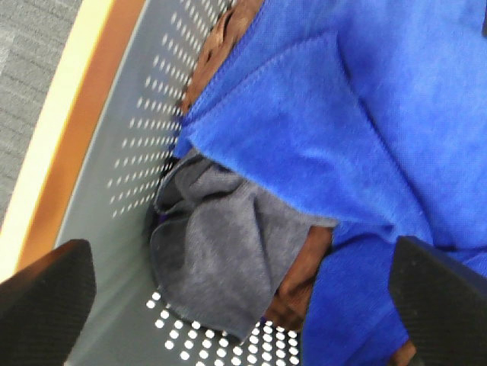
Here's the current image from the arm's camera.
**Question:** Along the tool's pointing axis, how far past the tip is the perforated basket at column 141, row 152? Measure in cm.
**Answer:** It's 9.6 centimeters.

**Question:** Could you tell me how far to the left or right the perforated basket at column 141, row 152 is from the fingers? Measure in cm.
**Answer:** Close to 5.4 centimeters to the left.

